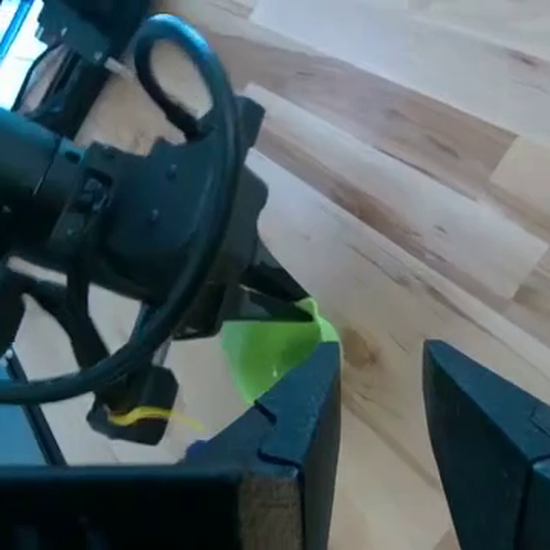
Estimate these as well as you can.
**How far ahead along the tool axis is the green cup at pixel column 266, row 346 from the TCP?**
174 millimeters

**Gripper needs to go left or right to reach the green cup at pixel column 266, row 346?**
left

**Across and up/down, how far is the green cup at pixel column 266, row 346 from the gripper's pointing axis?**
left: 56 millimeters, down: 91 millimeters

